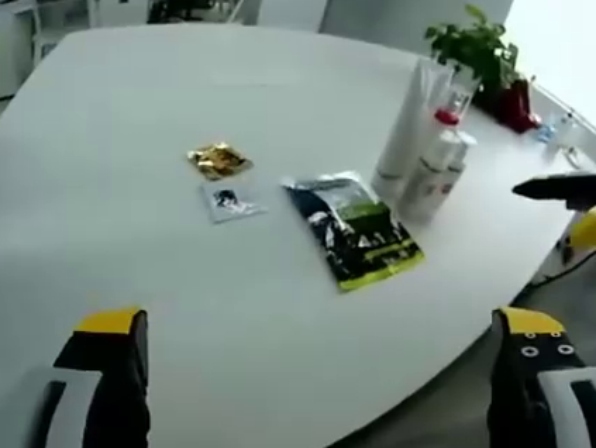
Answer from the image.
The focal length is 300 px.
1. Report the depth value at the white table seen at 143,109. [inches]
16.5 inches
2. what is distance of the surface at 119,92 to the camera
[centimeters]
44.3 centimeters
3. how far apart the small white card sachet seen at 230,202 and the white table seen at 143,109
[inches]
10.1 inches
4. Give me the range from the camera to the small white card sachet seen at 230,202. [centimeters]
32.8 centimeters
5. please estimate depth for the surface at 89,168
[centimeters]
30.7 centimeters
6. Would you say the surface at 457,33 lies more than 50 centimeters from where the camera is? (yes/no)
yes
